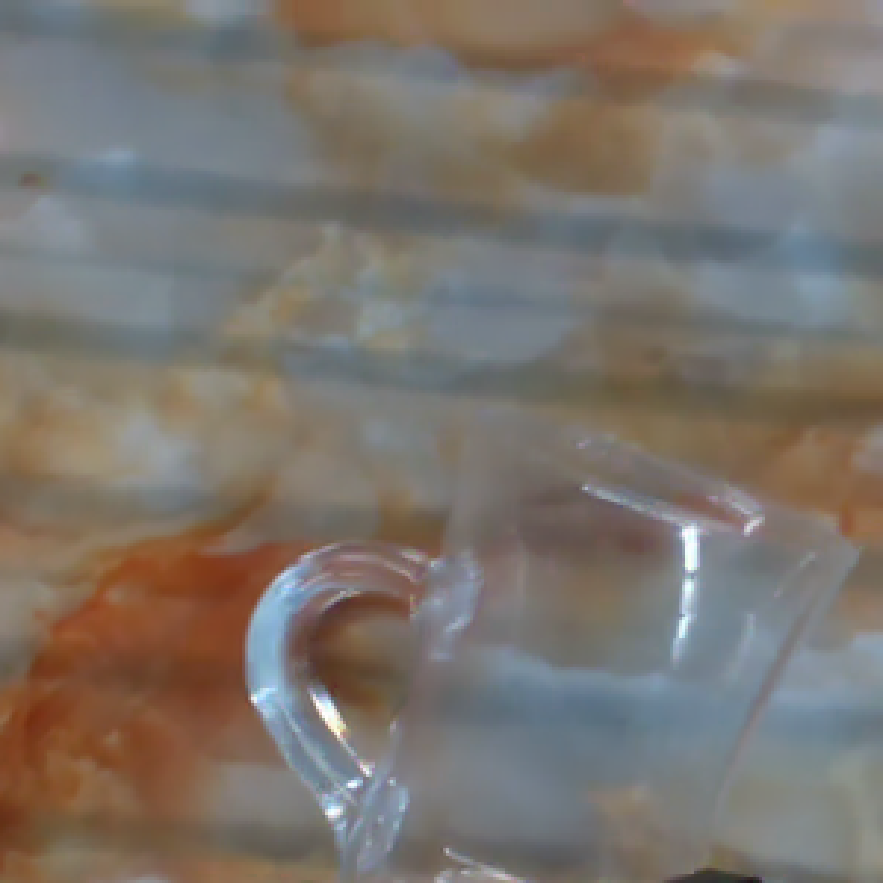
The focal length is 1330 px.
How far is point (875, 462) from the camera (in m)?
0.345
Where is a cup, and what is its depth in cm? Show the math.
Pixel: (618, 592)
Opposite edges: (303, 562), (729, 775)
Size in pixels = √((729 - 303)² + (775 - 562)²) = 476 px
True size ≈ 12.0 cm
Depth = focal length × true size / size in pixels = 1330 × 12.0 / 476 = 33.5 cm
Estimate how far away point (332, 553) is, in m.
0.334
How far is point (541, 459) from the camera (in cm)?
33.9
